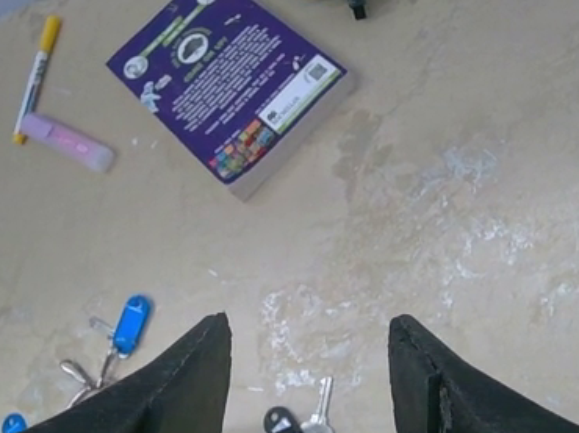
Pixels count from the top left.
What's the lateral misalignment of the key at <316, 427> relative to the jaws? (Unit: mm) -> 8 millimetres to the right
the depth at the key at <316, 427>? (Unit: mm) -> about 416 millimetres
